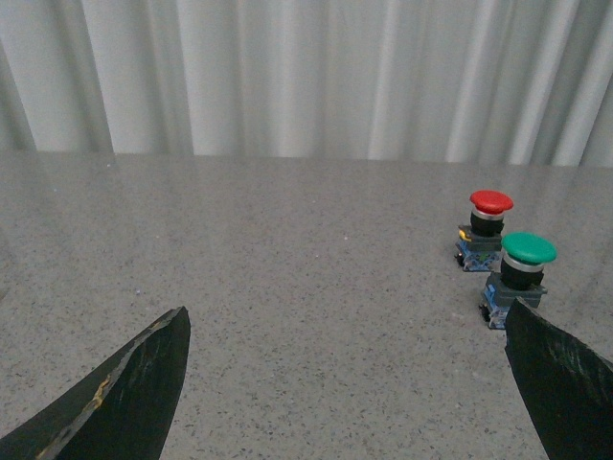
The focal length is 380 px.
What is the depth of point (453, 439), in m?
0.23
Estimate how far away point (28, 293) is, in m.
0.35
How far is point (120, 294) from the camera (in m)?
0.35
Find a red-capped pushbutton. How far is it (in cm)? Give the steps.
Pixel: (490, 201)
Edges: (471, 202), (512, 202)
Apparent size = 512 - 471 = 41 px
Actual size ≈ 3.6 cm
Depth = focal length * actual size / apparent size = 380 * 3.6 / 41 = 33.4 cm
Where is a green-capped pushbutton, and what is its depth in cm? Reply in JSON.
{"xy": [531, 249], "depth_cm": 27.8}
